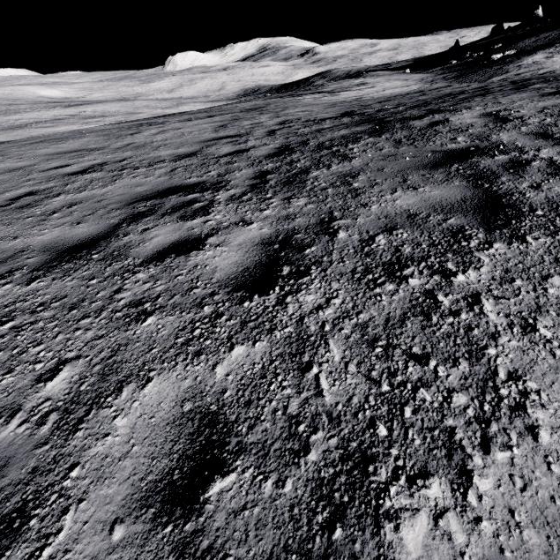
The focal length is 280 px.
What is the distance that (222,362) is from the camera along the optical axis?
5.32 feet

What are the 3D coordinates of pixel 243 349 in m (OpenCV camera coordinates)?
(-0.21, 0.41, 1.68)

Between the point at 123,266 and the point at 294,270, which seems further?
the point at 123,266

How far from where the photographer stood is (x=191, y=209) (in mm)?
3599

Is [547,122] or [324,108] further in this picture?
[324,108]

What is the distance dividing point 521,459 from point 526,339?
26.0 inches

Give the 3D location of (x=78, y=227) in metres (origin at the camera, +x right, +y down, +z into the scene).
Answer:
(-2.47, -0.64, 3.46)

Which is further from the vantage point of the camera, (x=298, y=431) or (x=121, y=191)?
(x=121, y=191)

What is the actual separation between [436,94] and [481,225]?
1265 cm

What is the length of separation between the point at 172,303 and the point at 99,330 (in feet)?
1.63

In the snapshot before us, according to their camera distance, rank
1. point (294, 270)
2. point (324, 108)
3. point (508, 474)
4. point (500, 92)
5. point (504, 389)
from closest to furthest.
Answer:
1. point (508, 474)
2. point (504, 389)
3. point (294, 270)
4. point (500, 92)
5. point (324, 108)

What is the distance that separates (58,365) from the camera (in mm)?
1718

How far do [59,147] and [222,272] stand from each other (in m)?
9.38

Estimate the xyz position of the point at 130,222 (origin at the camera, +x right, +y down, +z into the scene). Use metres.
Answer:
(-1.82, -0.70, 3.44)

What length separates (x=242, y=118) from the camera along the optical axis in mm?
10777

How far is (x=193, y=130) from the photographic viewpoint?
30.0 feet

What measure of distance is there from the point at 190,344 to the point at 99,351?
1.93ft

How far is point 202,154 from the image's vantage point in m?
6.17

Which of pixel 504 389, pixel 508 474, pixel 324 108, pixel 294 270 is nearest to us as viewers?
pixel 508 474

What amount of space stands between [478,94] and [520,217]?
31.1 feet

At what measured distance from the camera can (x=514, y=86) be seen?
31.4ft

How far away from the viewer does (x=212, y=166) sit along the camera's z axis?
530cm

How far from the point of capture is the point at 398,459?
1.14 metres
